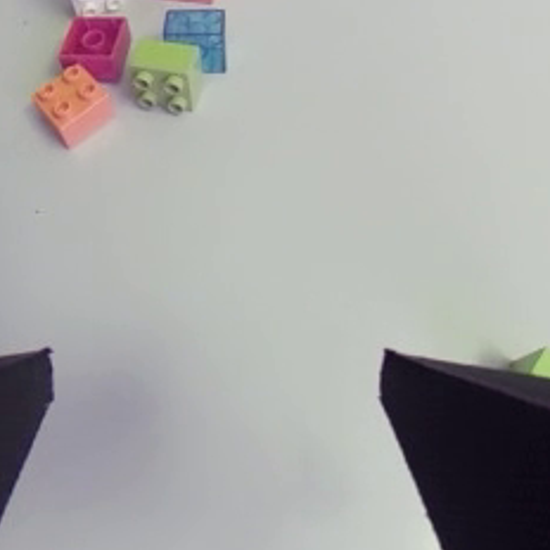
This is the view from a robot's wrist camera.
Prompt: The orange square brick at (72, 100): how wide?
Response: 30 millimeters.

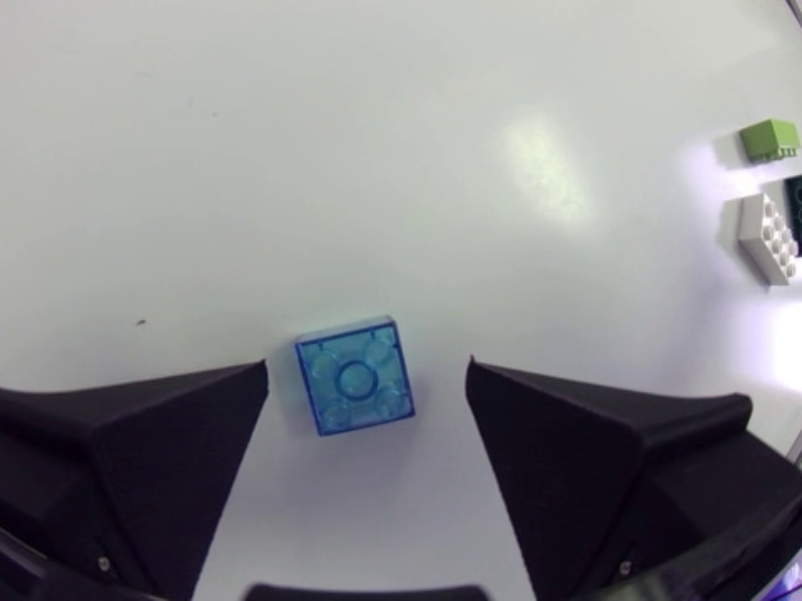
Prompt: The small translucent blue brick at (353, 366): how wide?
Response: 31 millimeters.

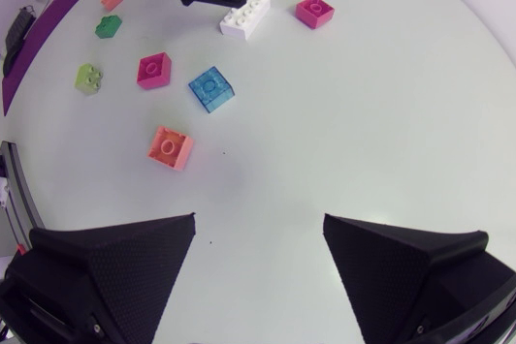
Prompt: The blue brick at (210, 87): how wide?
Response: 29 millimeters.

